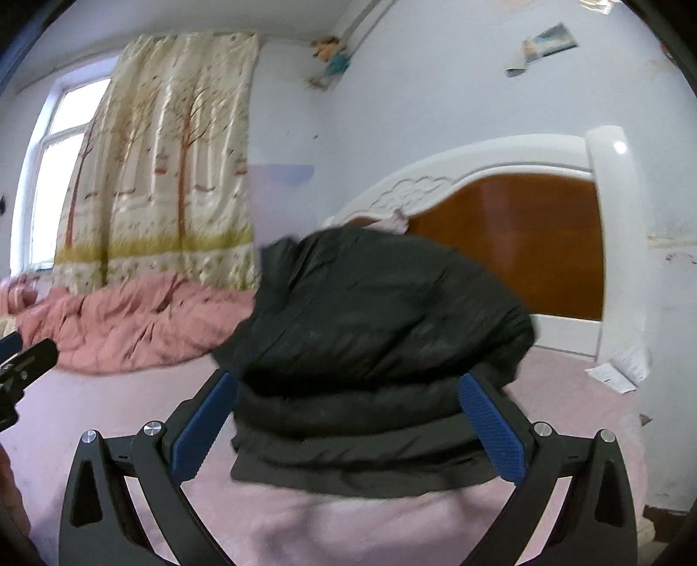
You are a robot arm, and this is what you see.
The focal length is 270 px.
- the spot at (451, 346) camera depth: 18.4 centimeters
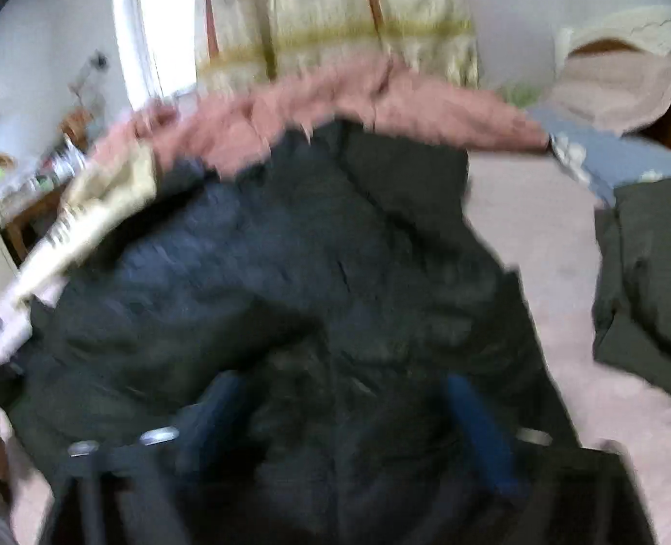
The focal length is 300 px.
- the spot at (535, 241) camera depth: 25.5 centimeters
